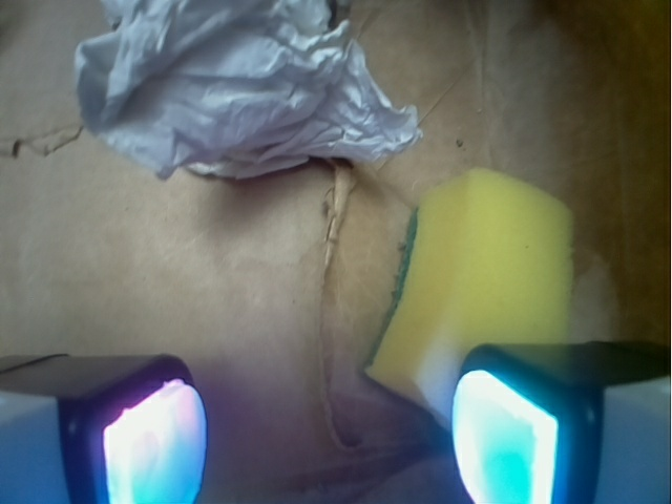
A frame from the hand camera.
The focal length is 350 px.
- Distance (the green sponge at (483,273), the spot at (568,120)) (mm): 61
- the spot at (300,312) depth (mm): 89
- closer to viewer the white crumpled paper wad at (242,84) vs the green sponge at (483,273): white crumpled paper wad
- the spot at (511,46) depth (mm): 100
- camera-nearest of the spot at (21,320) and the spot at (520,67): spot at (21,320)
